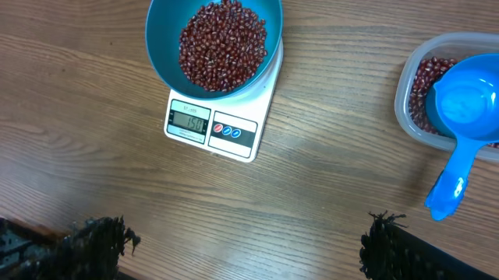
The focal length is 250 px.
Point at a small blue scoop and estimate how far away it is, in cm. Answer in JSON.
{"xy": [461, 102], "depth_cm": 28.4}
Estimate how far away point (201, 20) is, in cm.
34.0
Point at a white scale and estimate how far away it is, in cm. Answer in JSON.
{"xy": [219, 124], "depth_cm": 37.5}
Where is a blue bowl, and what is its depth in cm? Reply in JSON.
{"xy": [170, 14], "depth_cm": 32.9}
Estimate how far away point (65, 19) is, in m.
0.464
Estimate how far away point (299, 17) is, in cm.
35.9
